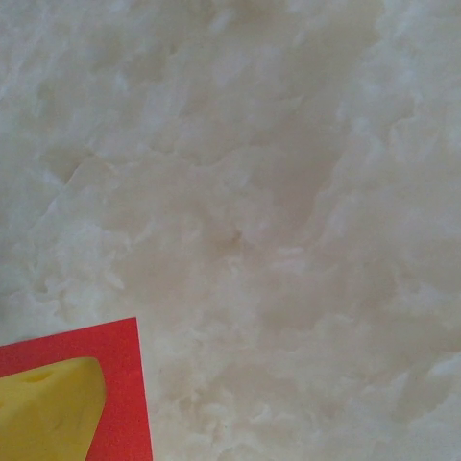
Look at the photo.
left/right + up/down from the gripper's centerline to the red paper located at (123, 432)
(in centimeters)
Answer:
9.5 cm left, 12.6 cm down
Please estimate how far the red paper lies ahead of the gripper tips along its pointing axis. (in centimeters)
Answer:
7.8 cm
